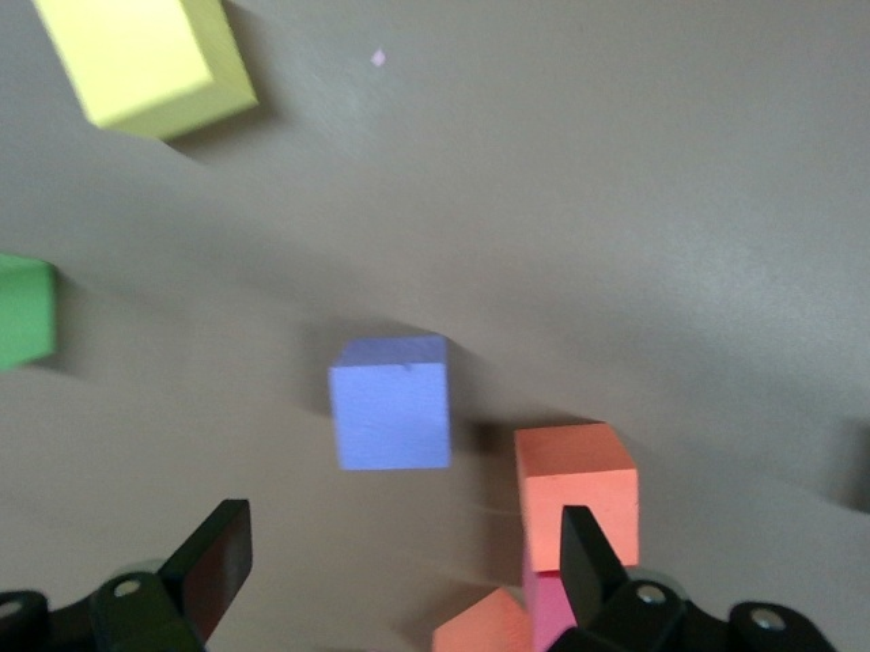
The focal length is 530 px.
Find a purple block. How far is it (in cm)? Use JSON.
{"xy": [392, 402], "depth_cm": 27.8}
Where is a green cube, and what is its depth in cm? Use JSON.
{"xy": [21, 313], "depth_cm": 31.1}
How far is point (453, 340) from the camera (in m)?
0.331
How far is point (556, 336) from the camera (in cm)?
32.7
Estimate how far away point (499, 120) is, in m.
0.297
